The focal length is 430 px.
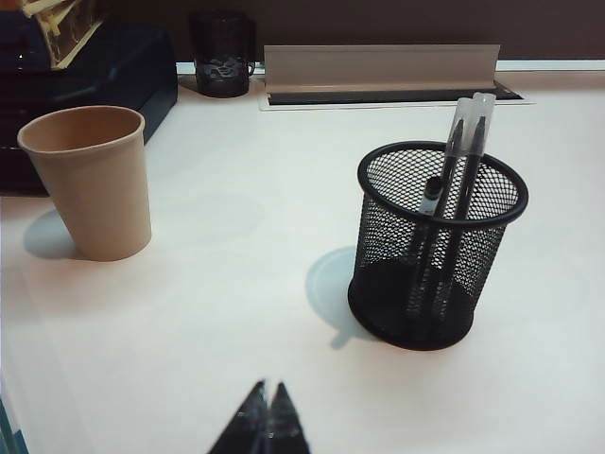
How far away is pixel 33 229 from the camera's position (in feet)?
1.130

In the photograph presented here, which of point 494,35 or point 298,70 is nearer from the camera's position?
point 298,70

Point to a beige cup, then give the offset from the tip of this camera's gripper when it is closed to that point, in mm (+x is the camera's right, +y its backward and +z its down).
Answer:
[90,180], offset (-129, -176, -68)

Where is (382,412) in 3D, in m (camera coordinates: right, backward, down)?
(0.038, -0.227, 0.097)

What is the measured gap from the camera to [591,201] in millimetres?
409

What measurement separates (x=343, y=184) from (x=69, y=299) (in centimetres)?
25.1

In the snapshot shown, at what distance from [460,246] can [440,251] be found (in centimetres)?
1.0

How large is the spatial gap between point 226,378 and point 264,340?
3.2cm

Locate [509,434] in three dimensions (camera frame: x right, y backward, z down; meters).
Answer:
(0.101, -0.220, 0.105)

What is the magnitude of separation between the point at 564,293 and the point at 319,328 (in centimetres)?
17.9

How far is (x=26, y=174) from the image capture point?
1.224ft

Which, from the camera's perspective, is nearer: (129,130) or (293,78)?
(129,130)

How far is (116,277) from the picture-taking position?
0.996 feet

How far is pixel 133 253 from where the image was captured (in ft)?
1.062

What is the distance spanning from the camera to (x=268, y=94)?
627mm

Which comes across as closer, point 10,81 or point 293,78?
point 10,81

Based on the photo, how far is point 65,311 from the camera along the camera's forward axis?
27.6 centimetres

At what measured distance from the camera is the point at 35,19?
34.8cm

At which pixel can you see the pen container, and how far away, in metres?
[437, 248], 0.217 metres
